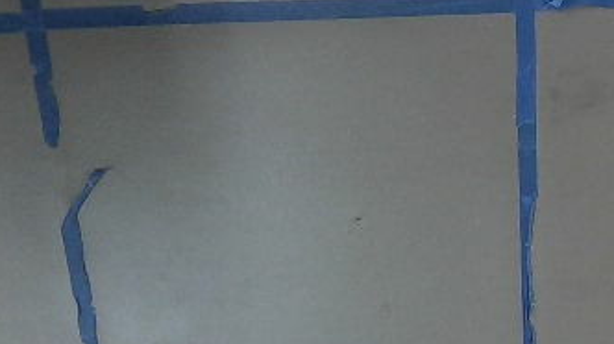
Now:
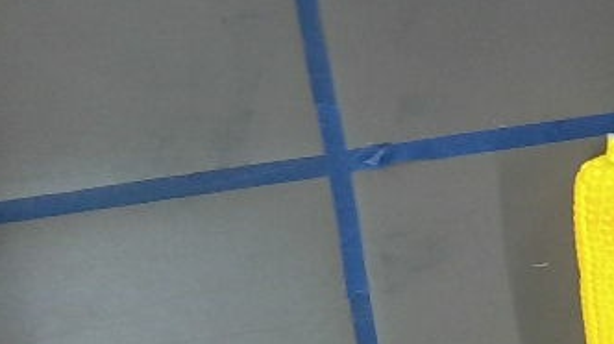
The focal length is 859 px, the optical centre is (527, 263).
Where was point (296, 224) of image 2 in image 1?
[482, 53]
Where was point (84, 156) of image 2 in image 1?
out of view
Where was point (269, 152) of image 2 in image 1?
out of view
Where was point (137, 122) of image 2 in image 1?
out of view
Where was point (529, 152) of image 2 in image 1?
out of view
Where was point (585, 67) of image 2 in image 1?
out of view
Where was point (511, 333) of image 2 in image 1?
out of view
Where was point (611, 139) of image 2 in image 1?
out of view
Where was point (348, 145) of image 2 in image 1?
out of view
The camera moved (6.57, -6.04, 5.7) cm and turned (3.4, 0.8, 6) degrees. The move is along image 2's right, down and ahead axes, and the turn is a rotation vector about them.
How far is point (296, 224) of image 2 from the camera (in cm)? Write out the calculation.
In image 1: (482, 53)
Lens distortion: small
Corrected for the turn = (482, 53) rotated by (-3.4, -0.8, -6) degrees = (452, 112)
Disparity in x = 452 - 296 = 156 px
Pixels from centre = 452 - 527 = -75 px
Depth = (focal length * move right - pixels from centre * move ahead) / disparity = (859 * 6.57 - (-75) * 5.7) / 156 = (5643.63 - (-427.5)) / 156 = 6071.13 / 156 = 38.9 cm
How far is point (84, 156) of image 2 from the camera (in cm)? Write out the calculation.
In image 1: out of view, so can't triangulate
Depth: about 37.6 cm
